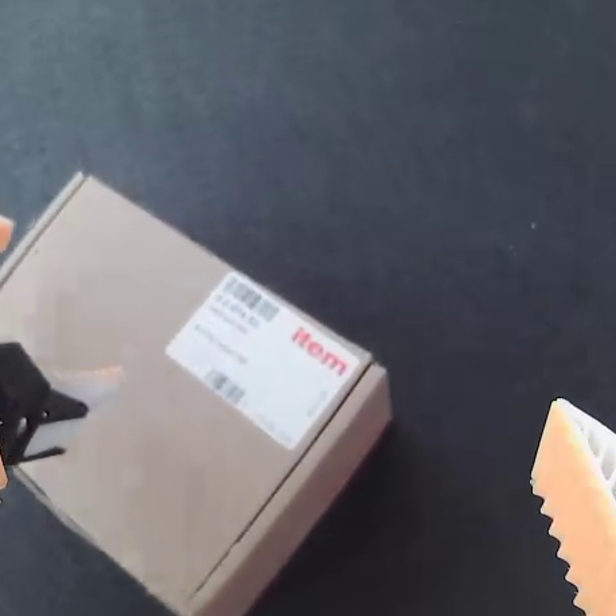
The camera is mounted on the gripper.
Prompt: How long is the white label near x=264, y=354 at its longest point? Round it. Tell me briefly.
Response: 0.07 m, roughly.

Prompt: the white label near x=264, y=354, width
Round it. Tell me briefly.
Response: Probably around 0.05 m.

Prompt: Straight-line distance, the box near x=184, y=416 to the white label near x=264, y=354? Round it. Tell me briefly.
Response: Close to 0.04 m.

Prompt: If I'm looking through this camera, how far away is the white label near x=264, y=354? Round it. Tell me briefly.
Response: 0.29 m or so.

